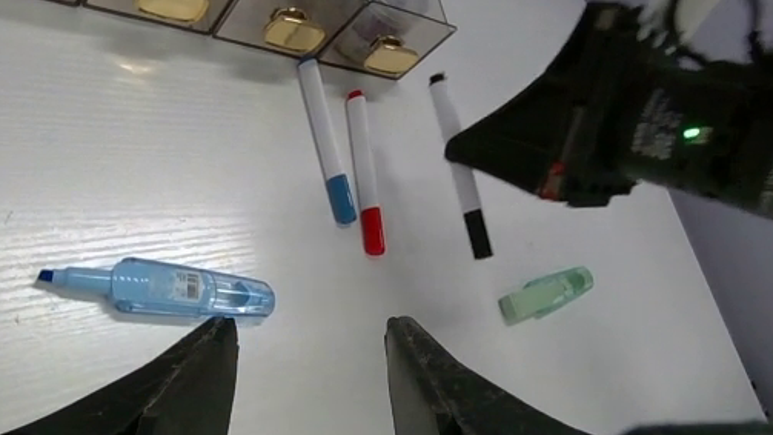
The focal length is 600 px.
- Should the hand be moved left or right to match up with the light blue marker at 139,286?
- Left
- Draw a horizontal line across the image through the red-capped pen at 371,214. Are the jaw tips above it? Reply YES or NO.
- NO
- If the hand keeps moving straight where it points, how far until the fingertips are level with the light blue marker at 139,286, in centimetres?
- About 9.0 cm
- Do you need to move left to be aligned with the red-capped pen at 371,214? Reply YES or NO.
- NO
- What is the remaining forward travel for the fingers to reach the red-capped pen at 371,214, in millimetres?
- About 191 mm
